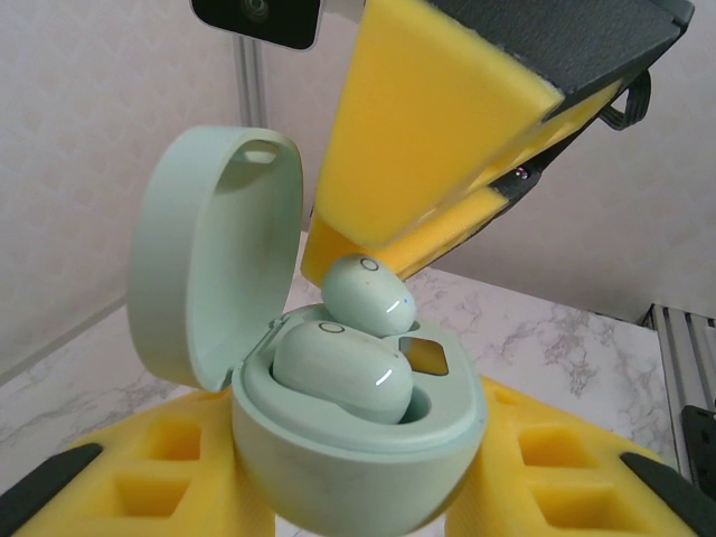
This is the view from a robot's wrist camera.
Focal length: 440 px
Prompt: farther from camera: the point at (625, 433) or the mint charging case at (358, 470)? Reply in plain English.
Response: Between the point at (625, 433) and the mint charging case at (358, 470), the greater distance from the camera belongs to the point at (625, 433).

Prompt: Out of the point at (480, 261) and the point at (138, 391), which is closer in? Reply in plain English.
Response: The nearer to the camera, of the point at (480, 261) and the point at (138, 391), is the point at (138, 391).

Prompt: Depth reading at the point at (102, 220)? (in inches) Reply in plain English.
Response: In this image, the depth of the point at (102, 220) is roughly 23.4 in.

